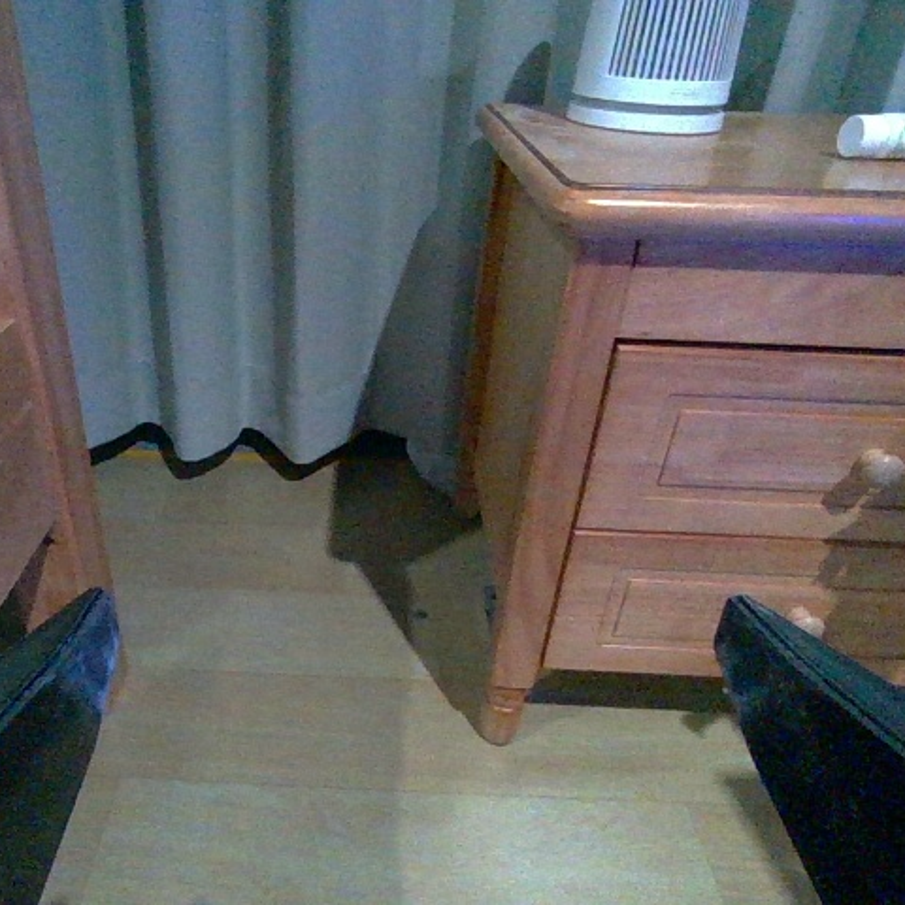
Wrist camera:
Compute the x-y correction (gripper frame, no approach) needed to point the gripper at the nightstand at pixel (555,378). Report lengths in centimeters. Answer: 12.2 cm to the right / 12.0 cm down
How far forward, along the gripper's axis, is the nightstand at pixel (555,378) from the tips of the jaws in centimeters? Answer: Approximately 35.6 cm
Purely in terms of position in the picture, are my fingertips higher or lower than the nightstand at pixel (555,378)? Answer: Lower
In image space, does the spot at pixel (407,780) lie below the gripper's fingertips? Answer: Yes
